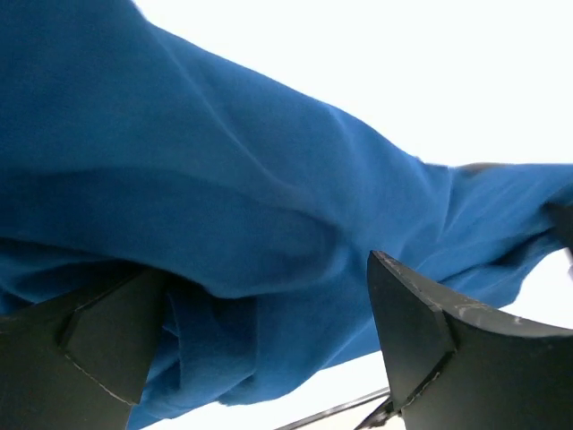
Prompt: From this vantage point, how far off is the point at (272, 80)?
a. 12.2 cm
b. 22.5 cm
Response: a

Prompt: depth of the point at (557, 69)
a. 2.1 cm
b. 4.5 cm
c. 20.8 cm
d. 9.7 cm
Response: c

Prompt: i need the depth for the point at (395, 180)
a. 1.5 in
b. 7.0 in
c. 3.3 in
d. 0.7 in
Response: b

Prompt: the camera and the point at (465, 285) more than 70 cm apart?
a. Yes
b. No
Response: b

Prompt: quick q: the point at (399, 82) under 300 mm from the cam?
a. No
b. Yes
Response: b

